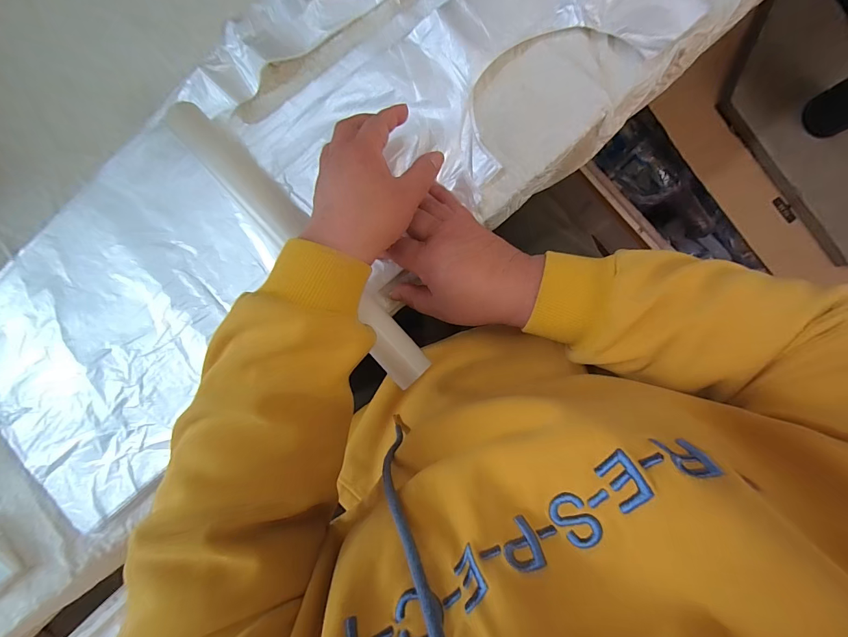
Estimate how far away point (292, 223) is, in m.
0.331
